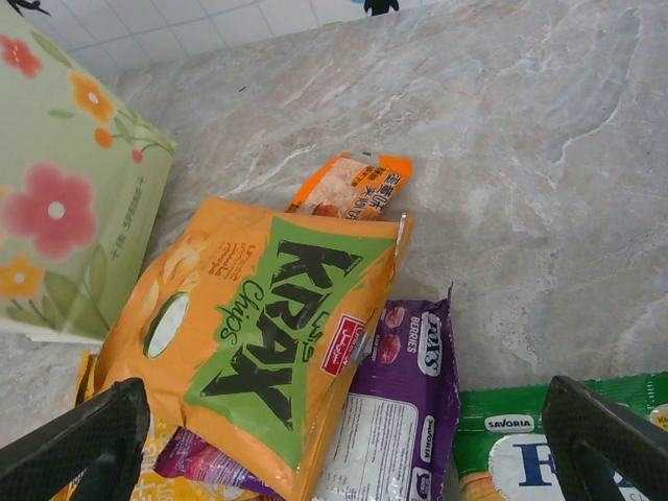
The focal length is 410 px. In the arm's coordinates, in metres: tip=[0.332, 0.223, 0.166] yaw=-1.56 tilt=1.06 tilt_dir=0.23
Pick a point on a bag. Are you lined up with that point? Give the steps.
Bag: at (240, 328)
Spot straight below the gripper: (444, 458)
Gap right in the image ≈ -0.095 m
Gap up in the image ≈ 0.064 m
Image right, in the arm's axes = (cos(yaw), sin(yaw)) = (cos(-1.56), sin(-1.56)) = (0.011, -1.000)
Image up, in the arm's axes = (-sin(yaw), cos(yaw)) = (1.000, 0.011)
Move = gap right * image right + gap up * image up = -0.095 * (0.011, -1.000) + 0.064 * (1.000, 0.011) = (0.063, 0.096) m
New position = tip + move = (0.332, 0.223) + (0.063, 0.096) = (0.395, 0.319) m
Distance to move = sqrt(0.063^2 + 0.096^2) = 0.115 m
Lined up (within 0.02 m)? 0.115 >= 0.02, so no
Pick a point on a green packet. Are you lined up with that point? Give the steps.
Green packet: at (504, 461)
Spot straight below the gripper: (444, 458)
Gap right in the image ≈ 0.028 m
Gap up in the image ≈ -0.002 m
Image right, in the arm's axes = (cos(yaw), sin(yaw)) = (cos(-1.56), sin(-1.56)) = (0.011, -1.000)
Image up, in the arm's axes = (-sin(yaw), cos(yaw)) = (1.000, 0.011)
Move = gap right * image right + gap up * image up = 0.028 * (0.011, -1.000) + (-0.002) * (1.000, 0.011) = (-0.002, -0.028) m
New position = tip + move = (0.332, 0.223) + (-0.002, -0.028) = (0.330, 0.195) m
Distance to move = sqrt((-0.002)^2 + (-0.028)^2) = 0.028 m
Lined up (within 0.02 m)? 0.028 >= 0.02, so no
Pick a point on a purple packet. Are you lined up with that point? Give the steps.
Purple packet: at (390, 446)
Spot straight below the gripper: (444, 458)
Gap right in the image ≈ -0.024 m
Gap up in the image ≈ 0.005 m
Image right, in the arm's axes = (cos(yaw), sin(yaw)) = (cos(-1.56), sin(-1.56)) = (0.011, -1.000)
Image up, in the arm's axes = (-sin(yaw), cos(yaw)) = (1.000, 0.011)
Move = gap right * image right + gap up * image up = -0.024 * (0.011, -1.000) + 0.005 * (1.000, 0.011) = (0.005, 0.024) m
New position = tip + move = (0.332, 0.223) + (0.005, 0.024) = (0.337, 0.247) m
Distance to move = sqrt(0.005^2 + 0.024^2) = 0.025 m
Lined up (within 0.02 m)? 0.025 >= 0.02, so no
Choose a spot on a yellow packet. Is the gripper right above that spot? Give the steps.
Yellow packet: at (151, 485)
Spot straight below the gripper: (444, 458)
Gap right in the image ≈ -0.169 m
Gap up in the image ≈ -0.011 m
Image right, in the arm's axes = (cos(yaw), sin(yaw)) = (cos(-1.56), sin(-1.56)) = (0.011, -1.000)
Image up, in the arm's axes = (-sin(yaw), cos(yaw)) = (1.000, 0.011)
Move = gap right * image right + gap up * image up = -0.169 * (0.011, -1.000) + (-0.011) * (1.000, 0.011) = (-0.013, 0.169) m
New position = tip + move = (0.332, 0.223) + (-0.013, 0.169) = (0.319, 0.392) m
Distance to move = sqrt((-0.013)^2 + 0.169^2) = 0.169 m
Lined up (within 0.02 m)? 0.169 >= 0.02, so no
